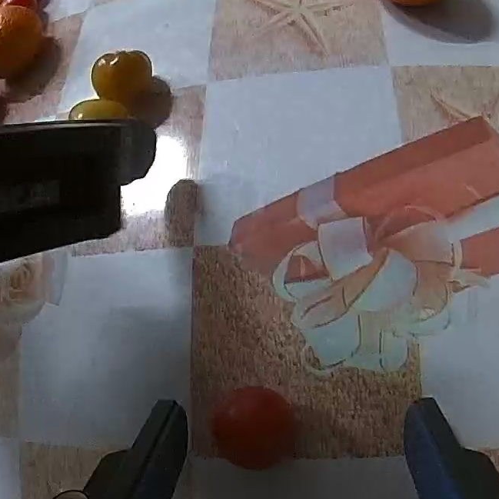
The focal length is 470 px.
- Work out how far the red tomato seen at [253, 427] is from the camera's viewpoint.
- 0.114 meters
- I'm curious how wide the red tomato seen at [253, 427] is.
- 0.022 meters
